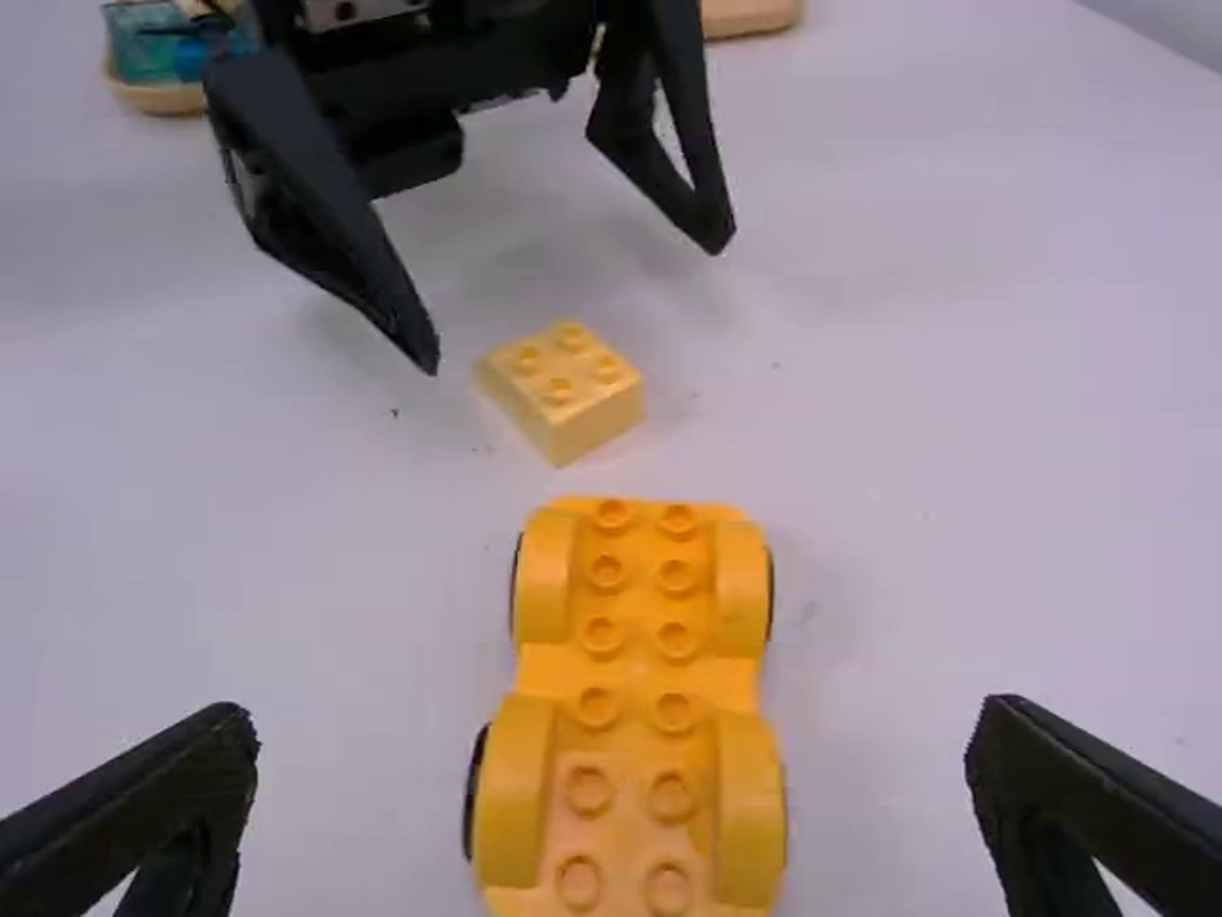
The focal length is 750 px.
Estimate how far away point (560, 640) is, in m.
0.161
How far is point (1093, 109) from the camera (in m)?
0.374
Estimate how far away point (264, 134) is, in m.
0.168
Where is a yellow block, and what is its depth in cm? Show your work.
Location: (642, 810)
Edge pixels: (503, 707), (757, 707)
Size in pixels = 757 - 503 = 254 px
Actual size ≈ 5.2 cm
Depth = focal length × actual size / size in pixels = 750 × 5.2 / 254 = 15.4 cm
